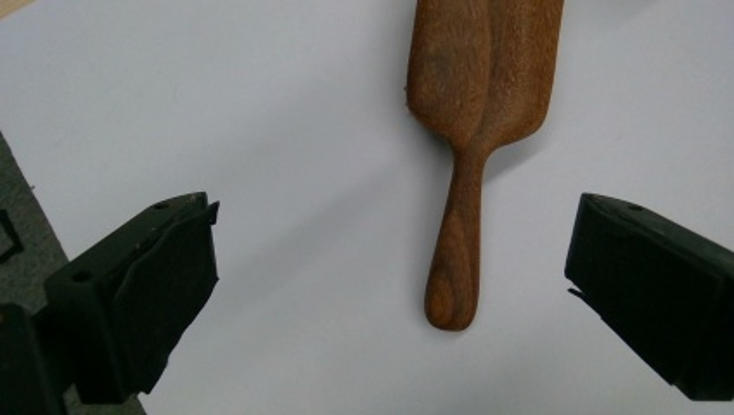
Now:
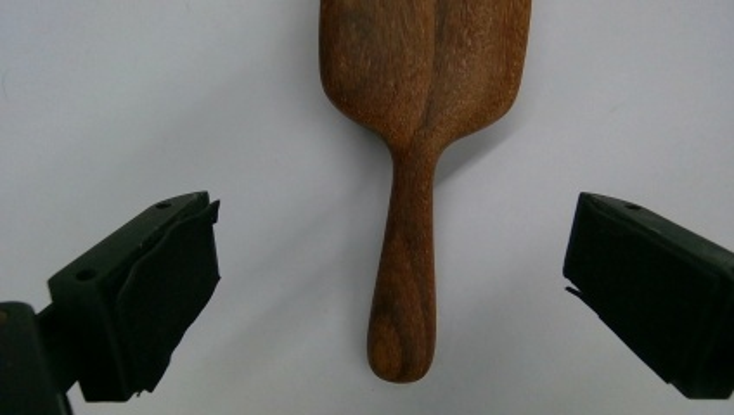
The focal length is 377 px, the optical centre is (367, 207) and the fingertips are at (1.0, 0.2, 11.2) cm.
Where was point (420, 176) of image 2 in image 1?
[474, 169]
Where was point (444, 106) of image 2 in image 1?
[493, 120]
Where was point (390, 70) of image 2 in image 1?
[457, 94]
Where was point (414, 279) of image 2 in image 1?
[466, 245]
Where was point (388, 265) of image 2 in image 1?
[446, 233]
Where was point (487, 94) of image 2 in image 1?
[524, 114]
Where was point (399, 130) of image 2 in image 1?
[460, 135]
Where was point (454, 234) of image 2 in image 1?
[494, 222]
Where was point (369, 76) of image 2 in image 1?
[442, 97]
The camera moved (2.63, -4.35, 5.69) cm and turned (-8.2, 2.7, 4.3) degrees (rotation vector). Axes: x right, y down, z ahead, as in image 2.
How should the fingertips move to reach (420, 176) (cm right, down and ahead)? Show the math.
Same point in image 1: (474, 169)
Lens distortion: small
Without the rotation = (474, 169) rotated by (8.2, -2.7, -4.3) degrees = (452, 107)
Disparity in y = 107 - 176 = -69 px
Pixels from centre = 107 - 207 = -100 px
Depth = (focal length × move down - pixels from centre × move ahead) / disparity = (377 × (-4.35) - (-100) × 5.69) / (-69) = (-1639.95 - (-569)) / (-69) = -1070.95 / (-69) = 15.5 cm
Right of the camera = (x - centre x) × depth / focal length = (420 - 367) × 15.5 / 377 = 2.2 cm
Down from the camera = (y - centre y) × depth / focal length = (176 - 207) × 15.5 / 377 = -1.3 cm
From the fingertips = (right, down, depth) - fingertips = (2.2, -1.3, 15.5) - (1.0, 0.2, 11.2) = (1.2, -1.5, 4.3) cm
Between the fingers? no
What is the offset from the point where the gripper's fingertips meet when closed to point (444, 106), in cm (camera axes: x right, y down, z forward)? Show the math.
Same point in image 1: (493, 120)
Lens distortion: small
Without the rotation = (493, 120) rotated by (8.2, -2.7, -4.3) degrees = (470, 54)
Disparity in y = 54 - 106 = -52 px
Pixels from centre = 54 - 207 = -153 px
Depth = (focal length × move down - pixels from centre × move ahead) / disparity = (377 × (-4.35) - (-153) × 5.69) / (-52) = (-1639.95 - (-870.57)) / (-52) = -769.38 / (-52) = 14.8 cm
Right of the camera = (x - centre x) × depth / focal length = (444 - 367) × 14.8 / 377 = 3.0 cm
Down from the camera = (y - centre y) × depth / focal length = (106 - 207) × 14.8 / 377 = -4.0 cm
From the fingertips = (right, down, depth) - fingertips = (3.0, -4.0, 14.8) - (1.0, 0.2, 11.2) = (2.0, -4.2, 3.6) cm
Between the fingers? no
